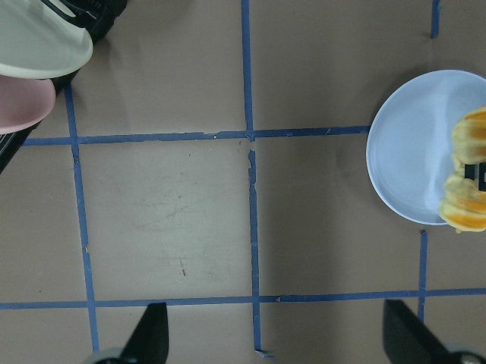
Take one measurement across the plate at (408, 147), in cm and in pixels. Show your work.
Real span ~ 19.0 cm
Edges: (395, 212), (443, 69)
Span in pixels = sqrt((443 - 395)**2 + (212 - 69)**2) = 151 px
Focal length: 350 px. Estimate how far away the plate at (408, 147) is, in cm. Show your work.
Depth = focal length * real span / span in pixels = 350 * 19.0 / 151 = 44.0 cm
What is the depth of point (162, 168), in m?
0.48
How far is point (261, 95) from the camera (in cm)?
46.9
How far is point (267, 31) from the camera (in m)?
0.46
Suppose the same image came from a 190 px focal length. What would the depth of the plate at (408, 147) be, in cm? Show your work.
Depth = focal length * real span / span in pixels = 190 * 19.0 / 151 = 23.9 cm
